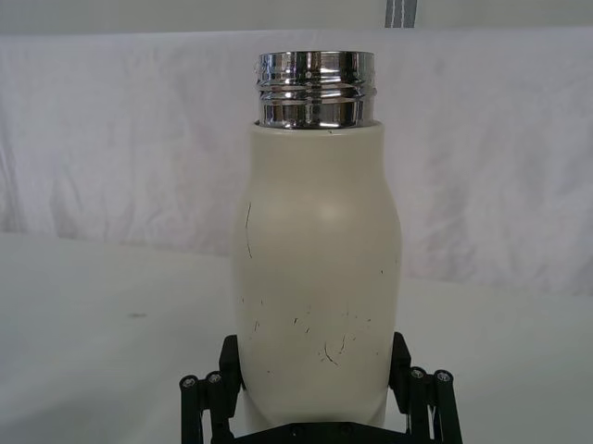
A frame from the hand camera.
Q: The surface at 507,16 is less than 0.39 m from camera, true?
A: no
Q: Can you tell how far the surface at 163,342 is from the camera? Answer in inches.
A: around 13.0 in
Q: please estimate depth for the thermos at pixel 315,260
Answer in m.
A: around 0.116 m
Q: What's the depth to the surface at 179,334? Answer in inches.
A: around 13.5 in
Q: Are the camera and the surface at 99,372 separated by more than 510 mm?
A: no
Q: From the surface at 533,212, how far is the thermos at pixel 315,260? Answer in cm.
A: around 44.7 cm
